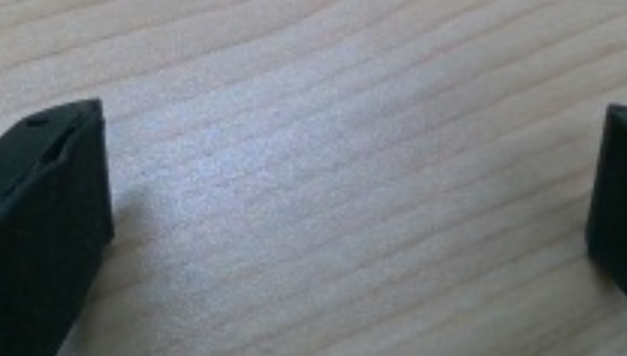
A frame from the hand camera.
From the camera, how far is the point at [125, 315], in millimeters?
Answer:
101 millimeters from the camera.
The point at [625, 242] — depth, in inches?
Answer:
About 3.4 inches from the camera.
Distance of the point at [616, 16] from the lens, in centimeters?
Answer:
I'd say 12.5 centimeters.
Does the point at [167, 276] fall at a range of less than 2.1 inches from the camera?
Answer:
Nope.
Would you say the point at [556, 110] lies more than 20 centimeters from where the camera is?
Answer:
Nope.
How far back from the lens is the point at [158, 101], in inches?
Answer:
It's about 4.5 inches away.
